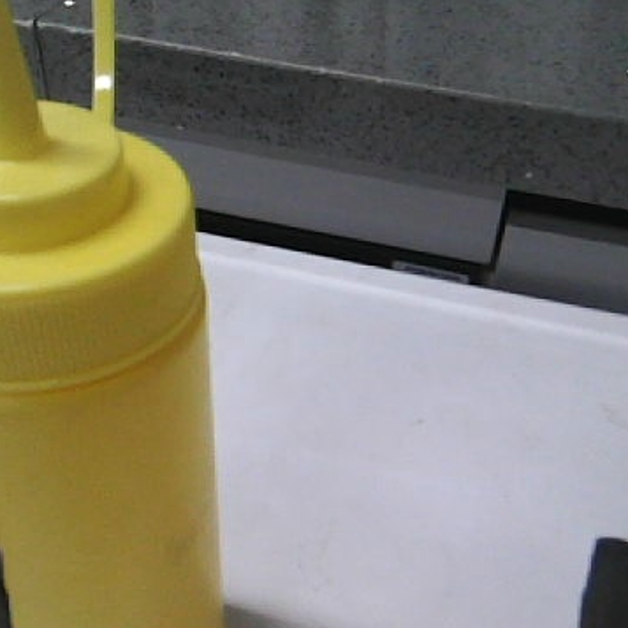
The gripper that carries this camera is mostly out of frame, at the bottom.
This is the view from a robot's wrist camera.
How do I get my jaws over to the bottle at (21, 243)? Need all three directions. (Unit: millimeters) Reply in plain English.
Should be 47 mm left, 41 mm up and 40 mm forward.
